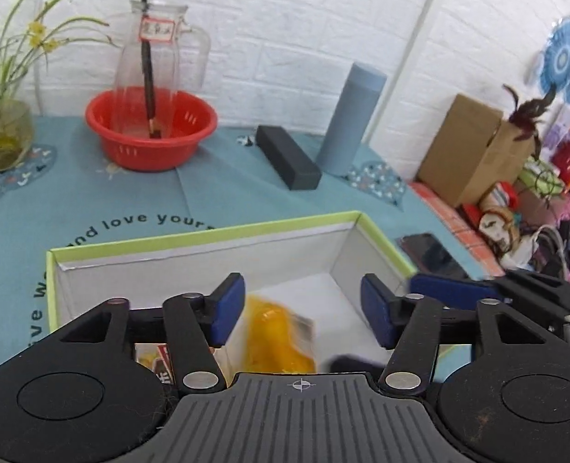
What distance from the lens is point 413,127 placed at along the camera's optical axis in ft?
2.49

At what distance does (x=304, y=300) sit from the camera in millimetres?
341

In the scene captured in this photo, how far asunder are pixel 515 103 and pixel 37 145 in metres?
0.98

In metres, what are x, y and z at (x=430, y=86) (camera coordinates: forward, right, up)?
(0.683, 0.329, 0.326)

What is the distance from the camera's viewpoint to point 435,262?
44.9 centimetres

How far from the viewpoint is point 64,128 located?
1.431 feet

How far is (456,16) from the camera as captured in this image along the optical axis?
0.56m

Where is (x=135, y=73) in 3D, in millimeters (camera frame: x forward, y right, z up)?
(389, -200, 203)

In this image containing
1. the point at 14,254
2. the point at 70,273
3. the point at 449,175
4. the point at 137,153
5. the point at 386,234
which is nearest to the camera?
the point at 70,273

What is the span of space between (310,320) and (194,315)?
0.24 metres

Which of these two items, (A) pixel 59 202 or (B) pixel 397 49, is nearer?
(A) pixel 59 202

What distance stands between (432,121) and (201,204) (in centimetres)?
63.2

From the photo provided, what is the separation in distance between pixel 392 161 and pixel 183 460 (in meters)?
0.84

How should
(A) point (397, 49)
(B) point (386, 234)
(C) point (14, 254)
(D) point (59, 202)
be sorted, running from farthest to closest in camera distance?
(A) point (397, 49), (B) point (386, 234), (D) point (59, 202), (C) point (14, 254)

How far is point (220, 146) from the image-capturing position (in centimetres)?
52.9

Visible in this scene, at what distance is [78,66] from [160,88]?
16.0 cm

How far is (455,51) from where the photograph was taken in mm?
632

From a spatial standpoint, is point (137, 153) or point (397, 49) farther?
point (397, 49)

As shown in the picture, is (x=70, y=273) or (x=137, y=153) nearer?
(x=70, y=273)

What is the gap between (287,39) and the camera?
1.670 feet

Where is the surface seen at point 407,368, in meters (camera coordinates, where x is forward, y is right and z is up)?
(0.067, 0.026, -0.030)

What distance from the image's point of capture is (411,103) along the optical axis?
27.64 inches

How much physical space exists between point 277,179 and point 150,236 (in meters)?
0.22
